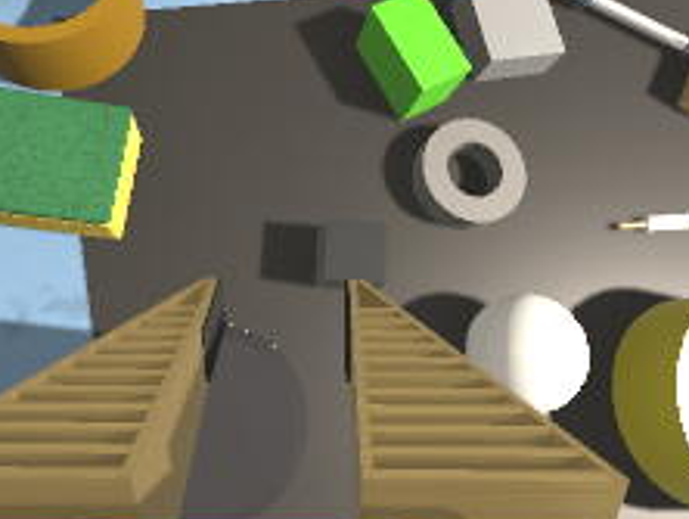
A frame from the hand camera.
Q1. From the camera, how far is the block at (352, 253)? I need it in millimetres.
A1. ~281 mm

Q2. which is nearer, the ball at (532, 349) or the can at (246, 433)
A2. the can

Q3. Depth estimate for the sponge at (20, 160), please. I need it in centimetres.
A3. ~25 cm

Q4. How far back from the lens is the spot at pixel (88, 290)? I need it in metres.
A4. ~0.28 m

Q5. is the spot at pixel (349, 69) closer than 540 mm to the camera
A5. yes

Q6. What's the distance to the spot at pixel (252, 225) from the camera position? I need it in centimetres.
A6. ~30 cm

